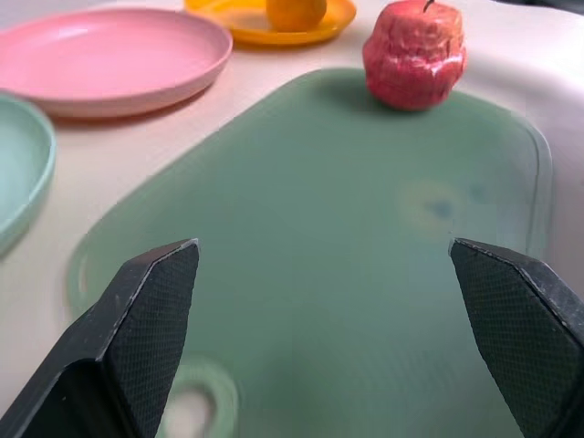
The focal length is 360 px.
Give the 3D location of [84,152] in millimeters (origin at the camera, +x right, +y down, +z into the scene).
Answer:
(-137, -45, 234)

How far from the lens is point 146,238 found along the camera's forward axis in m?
0.18

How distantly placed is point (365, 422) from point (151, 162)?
7.54 inches

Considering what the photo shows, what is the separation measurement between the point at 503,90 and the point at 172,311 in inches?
14.00

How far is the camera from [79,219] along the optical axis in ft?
0.63

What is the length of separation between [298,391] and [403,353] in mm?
45

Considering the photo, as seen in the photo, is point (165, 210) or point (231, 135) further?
point (231, 135)

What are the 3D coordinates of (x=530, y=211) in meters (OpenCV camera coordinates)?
(0.140, -0.006, 0.210)

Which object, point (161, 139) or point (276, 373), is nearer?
point (276, 373)

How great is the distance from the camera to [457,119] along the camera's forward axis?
11.22 inches

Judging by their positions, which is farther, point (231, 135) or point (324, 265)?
point (231, 135)

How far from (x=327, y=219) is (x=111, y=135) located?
6.56 inches

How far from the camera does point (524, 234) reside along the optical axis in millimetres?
197

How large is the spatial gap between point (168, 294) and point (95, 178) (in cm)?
17.1

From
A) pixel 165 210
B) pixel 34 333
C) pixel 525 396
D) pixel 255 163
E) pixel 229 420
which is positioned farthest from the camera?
pixel 255 163

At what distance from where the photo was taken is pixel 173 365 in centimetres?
8.0

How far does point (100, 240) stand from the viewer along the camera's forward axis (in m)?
0.18

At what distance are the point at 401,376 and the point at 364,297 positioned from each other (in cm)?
3.7

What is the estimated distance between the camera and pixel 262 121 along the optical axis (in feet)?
0.89

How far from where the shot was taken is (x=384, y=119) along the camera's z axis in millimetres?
279

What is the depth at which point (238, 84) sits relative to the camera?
315 mm

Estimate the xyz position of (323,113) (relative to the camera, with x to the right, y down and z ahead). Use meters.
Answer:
(0.024, -0.084, 0.282)

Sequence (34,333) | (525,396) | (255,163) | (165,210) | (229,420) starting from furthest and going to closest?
(255,163) > (165,210) > (34,333) > (229,420) > (525,396)
